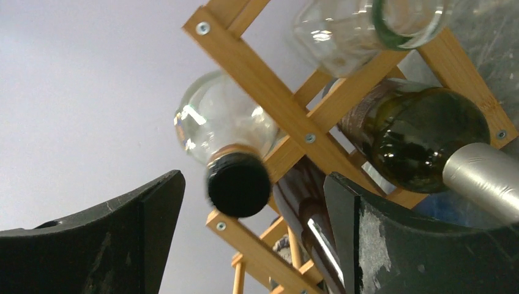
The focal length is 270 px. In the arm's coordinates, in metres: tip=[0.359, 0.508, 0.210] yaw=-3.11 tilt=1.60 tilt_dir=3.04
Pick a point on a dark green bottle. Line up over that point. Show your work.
Dark green bottle: at (423, 141)
Going straight down, the gripper lands at: (439, 183)
Gap right in the picture: about 0.023 m, after correcting for the viewing angle (in raw pixels, the point is left of the landing spot)
Gap up in the picture: about -0.012 m, after correcting for the viewing angle (in raw pixels, the point is above the landing spot)
Picture right, in the arm's axes = (cos(yaw), sin(yaw)) = (cos(-3.11), sin(-3.11)) = (-1.000, -0.032)
Picture up, in the arm's axes = (-sin(yaw), cos(yaw)) = (0.032, -1.000)
Move = gap right * picture right + gap up * picture up = 0.023 * (-1.000, -0.032) + (-0.012) * (0.032, -1.000) = (-0.023, 0.011) m
Target = tip + move = (0.359, 0.508) + (-0.023, 0.011) = (0.336, 0.519) m
Length of the move = sqrt((-0.023)^2 + 0.011^2) = 0.025 m
Lined up to begin with (within 0.02 m)? 0.025 >= 0.02, so no
